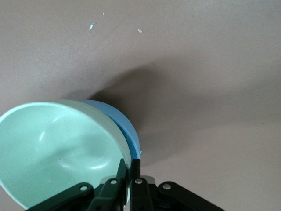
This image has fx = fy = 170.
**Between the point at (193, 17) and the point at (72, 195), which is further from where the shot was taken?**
The point at (193, 17).

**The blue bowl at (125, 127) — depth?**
Approx. 0.170 metres.

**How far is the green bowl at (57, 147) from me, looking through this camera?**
Approx. 0.192 metres.

